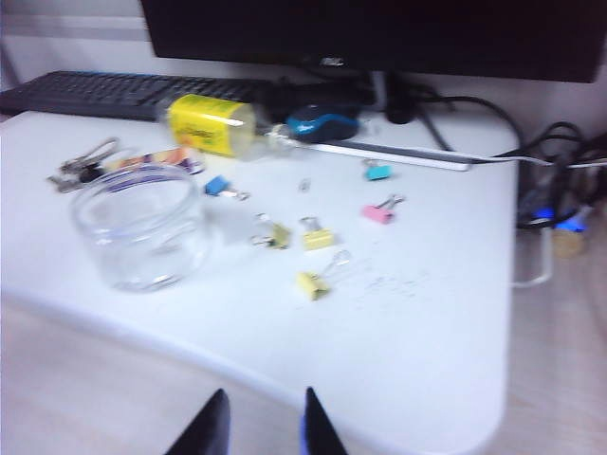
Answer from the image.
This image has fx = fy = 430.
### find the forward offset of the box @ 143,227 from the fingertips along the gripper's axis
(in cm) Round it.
24

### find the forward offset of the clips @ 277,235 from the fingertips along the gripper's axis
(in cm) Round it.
27

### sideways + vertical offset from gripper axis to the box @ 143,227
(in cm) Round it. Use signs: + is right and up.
-13, -10

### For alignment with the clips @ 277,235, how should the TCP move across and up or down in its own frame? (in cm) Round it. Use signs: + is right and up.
-3, -13

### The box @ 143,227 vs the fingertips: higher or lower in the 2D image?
higher

